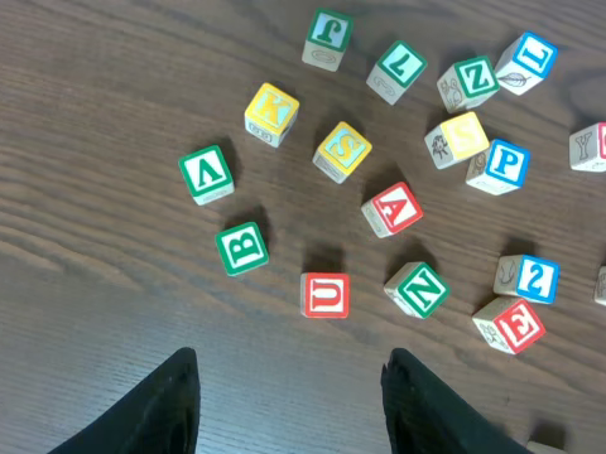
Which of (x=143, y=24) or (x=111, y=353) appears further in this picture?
(x=143, y=24)

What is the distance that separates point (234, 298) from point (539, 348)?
24.3 cm

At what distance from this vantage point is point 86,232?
0.297 metres

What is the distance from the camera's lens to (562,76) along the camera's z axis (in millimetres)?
360

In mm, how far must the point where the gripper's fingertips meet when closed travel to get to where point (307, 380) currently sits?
223

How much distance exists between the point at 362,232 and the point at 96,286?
0.666 ft

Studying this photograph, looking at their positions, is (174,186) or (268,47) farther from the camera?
(268,47)

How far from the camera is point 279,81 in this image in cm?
32.9

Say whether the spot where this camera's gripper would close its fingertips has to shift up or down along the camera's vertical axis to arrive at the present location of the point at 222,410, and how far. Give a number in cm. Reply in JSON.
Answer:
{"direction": "down", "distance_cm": 9.9}

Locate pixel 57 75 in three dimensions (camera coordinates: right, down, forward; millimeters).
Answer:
(-191, -118, 309)

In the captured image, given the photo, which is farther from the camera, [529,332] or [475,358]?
[475,358]

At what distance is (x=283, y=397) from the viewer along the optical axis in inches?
11.78

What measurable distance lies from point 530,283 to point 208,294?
9.24 inches

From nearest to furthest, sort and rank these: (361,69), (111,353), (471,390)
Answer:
(111,353)
(471,390)
(361,69)

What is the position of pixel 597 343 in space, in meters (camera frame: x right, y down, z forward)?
(0.236, 0.094, 0.333)

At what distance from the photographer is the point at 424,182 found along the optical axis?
1.093 ft

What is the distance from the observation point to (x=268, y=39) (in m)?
0.333

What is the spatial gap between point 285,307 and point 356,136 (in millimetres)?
136

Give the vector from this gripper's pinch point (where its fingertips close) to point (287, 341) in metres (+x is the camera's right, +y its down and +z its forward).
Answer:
(-0.008, 0.051, 0.210)

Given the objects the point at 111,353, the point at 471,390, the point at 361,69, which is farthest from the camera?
the point at 361,69

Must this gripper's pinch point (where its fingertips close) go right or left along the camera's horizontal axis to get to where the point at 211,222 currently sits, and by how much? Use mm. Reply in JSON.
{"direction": "left", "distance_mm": 65}

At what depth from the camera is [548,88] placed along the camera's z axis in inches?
14.07

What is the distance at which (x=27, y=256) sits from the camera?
290 mm

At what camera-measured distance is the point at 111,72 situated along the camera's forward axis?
314mm

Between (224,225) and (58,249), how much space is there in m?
0.122

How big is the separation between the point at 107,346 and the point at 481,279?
288 mm

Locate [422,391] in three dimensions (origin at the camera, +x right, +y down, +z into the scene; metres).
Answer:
(0.021, 0.029, 0.074)
